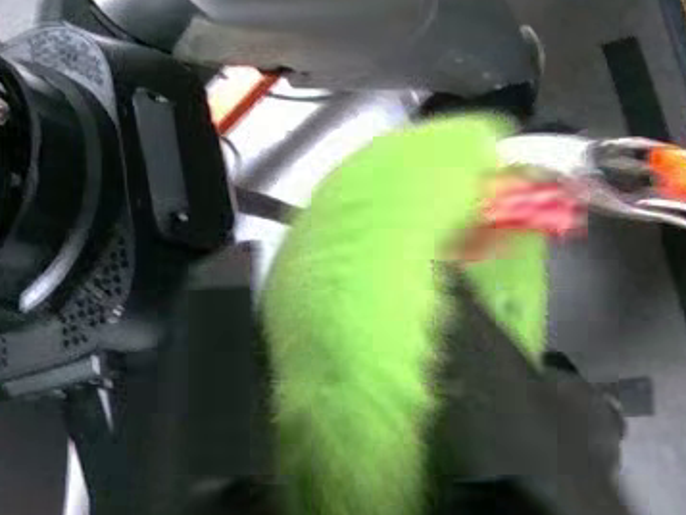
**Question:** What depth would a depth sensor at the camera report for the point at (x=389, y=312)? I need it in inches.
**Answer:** About 2.7 inches

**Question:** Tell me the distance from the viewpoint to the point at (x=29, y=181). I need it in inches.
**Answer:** About 5.0 inches

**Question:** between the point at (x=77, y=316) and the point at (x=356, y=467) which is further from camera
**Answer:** The point at (x=77, y=316)

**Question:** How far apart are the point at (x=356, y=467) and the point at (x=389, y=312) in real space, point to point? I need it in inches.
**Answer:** About 0.5 inches

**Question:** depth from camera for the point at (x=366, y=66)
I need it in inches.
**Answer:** About 15.5 inches

